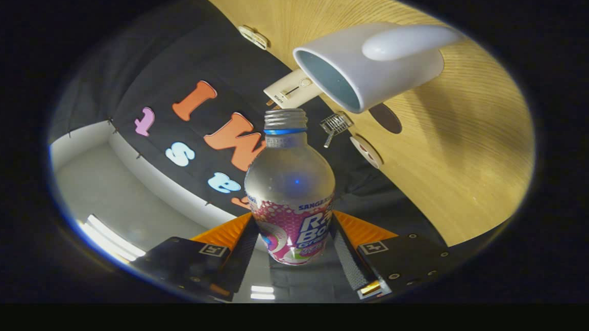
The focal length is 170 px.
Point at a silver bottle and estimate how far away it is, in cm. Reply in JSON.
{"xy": [290, 177], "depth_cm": 9.7}
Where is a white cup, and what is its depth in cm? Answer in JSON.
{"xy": [361, 76], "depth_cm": 8.7}
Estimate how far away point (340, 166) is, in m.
1.208
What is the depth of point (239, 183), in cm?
116.4
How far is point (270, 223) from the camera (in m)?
0.108
